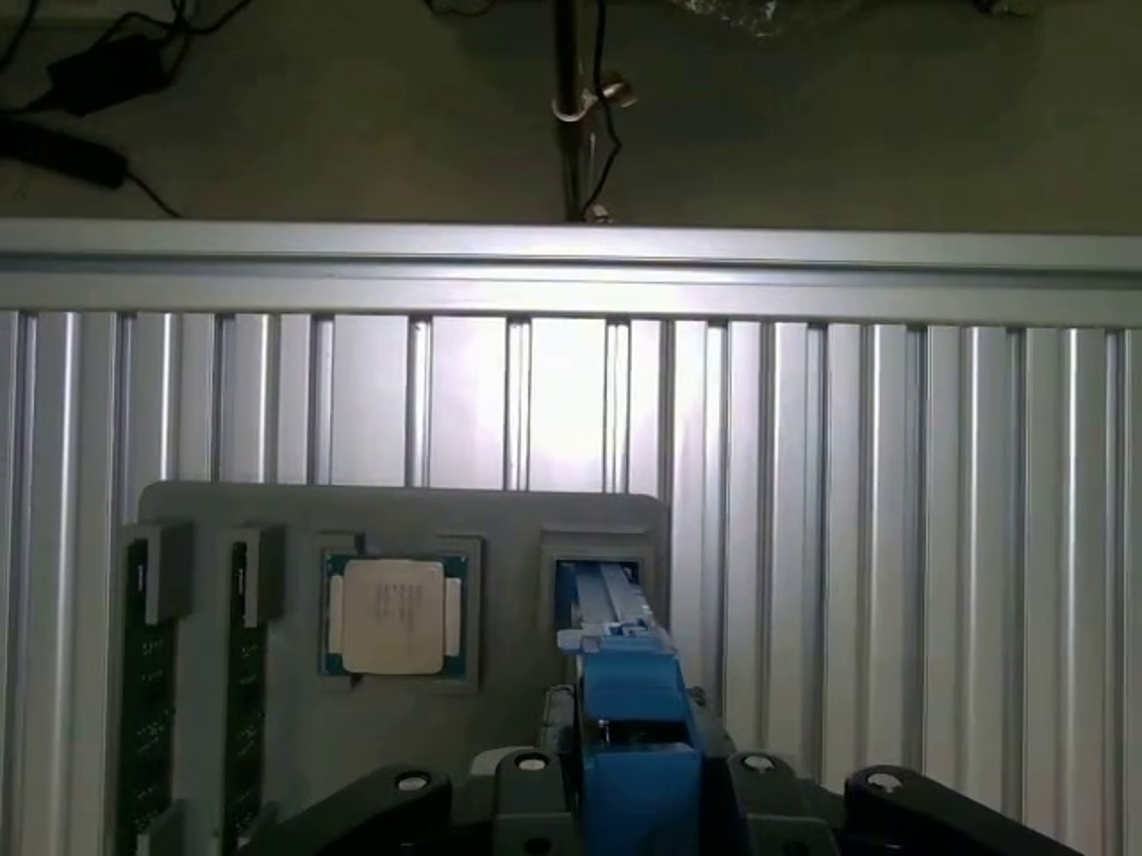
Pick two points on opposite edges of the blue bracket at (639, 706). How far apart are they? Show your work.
True size ≈ 1.7 cm
Endpoints: (580, 715), (688, 699)
Apparent size = √((688 − 580)² + (715 − 699)²) = 109 px
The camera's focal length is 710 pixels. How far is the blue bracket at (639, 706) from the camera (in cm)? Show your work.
Distance from the camera = focal length × true size ÷ apparent size = 710 × 1.7 ÷ 109 = 11.1 cm
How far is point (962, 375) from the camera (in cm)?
28.1
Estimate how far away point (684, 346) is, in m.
0.28
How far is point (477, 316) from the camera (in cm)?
28.1
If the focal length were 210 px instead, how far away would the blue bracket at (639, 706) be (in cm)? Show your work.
Distance from the camera = focal length × true size ÷ apparent size = 210 × 1.7 ÷ 109 = 3.3 cm
